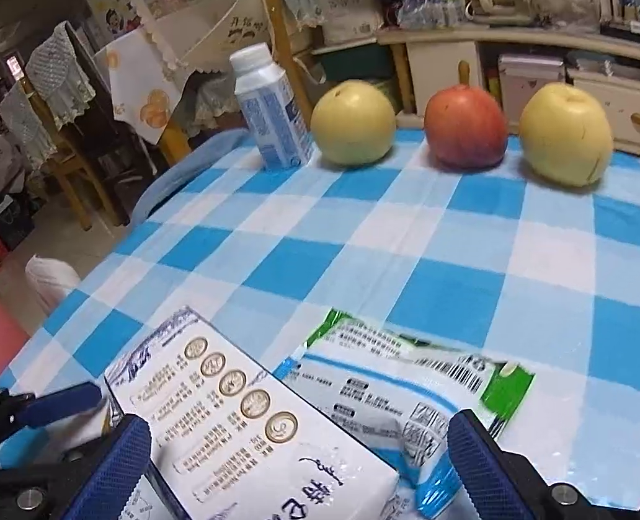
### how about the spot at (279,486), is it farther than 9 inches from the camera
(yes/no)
No.

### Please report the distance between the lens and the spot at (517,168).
11.4 inches.

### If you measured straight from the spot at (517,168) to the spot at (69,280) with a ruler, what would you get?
18.4 inches.

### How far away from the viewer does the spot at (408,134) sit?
15.4 inches.

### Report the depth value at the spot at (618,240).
7.8 inches.

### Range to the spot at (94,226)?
72.8 inches.

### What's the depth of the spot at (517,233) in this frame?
9.0 inches.

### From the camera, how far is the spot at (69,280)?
14.5 inches.

